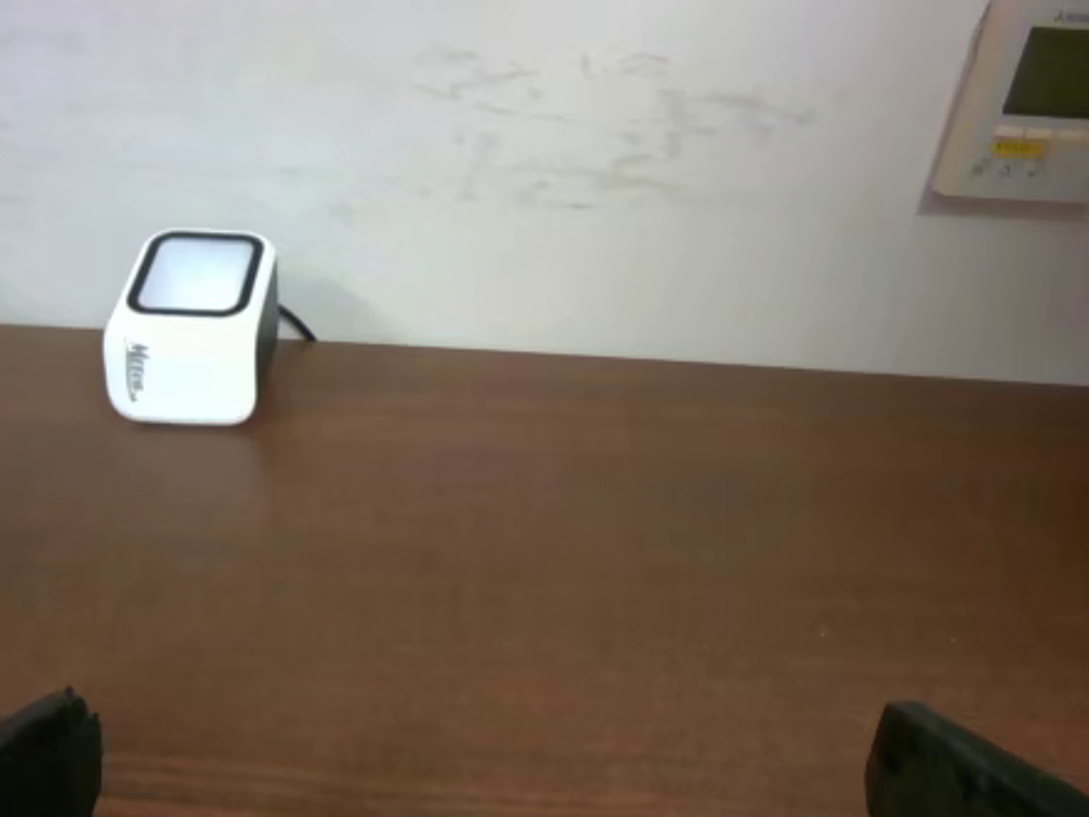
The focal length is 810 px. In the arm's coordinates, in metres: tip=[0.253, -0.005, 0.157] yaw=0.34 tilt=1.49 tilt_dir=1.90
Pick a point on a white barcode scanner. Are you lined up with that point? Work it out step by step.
White barcode scanner: at (194, 325)
Where the gripper would land if lowered vertically: below the picture
Gap right in the picture: about -0.166 m
Gap up in the picture: about 0.384 m
Picture right, in the arm's axes = (cos(yaw), sin(yaw)) = (cos(0.34), sin(0.34)) = (0.943, 0.333)
Picture up, in the arm's axes = (-sin(yaw), cos(yaw)) = (-0.333, 0.943)
Move = gap right * picture right + gap up * picture up = -0.166 * (0.943, 0.333) + 0.384 * (-0.333, 0.943) = (-0.284, 0.307) m
New position = tip + move = (0.253, -0.005) + (-0.284, 0.307) = (-0.031, 0.302) m
Distance to move = sqrt((-0.284)^2 + 0.307^2) = 0.418 m
Lined up (within 0.02 m)? 0.418 >= 0.02, so no
